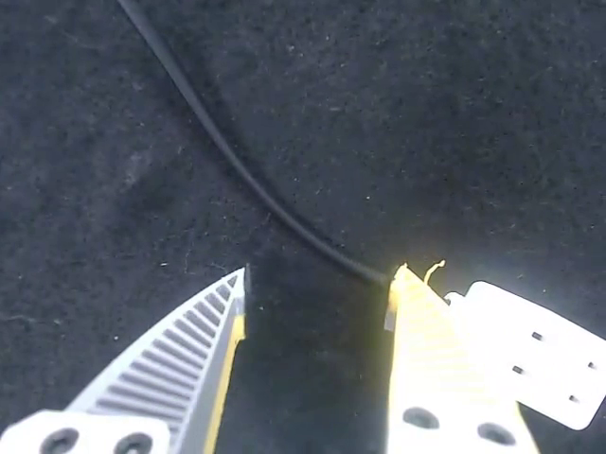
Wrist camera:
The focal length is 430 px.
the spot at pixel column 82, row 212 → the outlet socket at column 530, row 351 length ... 0.144 m
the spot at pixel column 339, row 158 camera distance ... 0.138 m
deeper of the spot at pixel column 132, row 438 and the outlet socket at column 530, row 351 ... the outlet socket at column 530, row 351
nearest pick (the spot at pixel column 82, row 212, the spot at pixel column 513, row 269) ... the spot at pixel column 82, row 212
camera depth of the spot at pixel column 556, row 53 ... 0.145 m
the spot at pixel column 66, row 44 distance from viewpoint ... 0.124 m
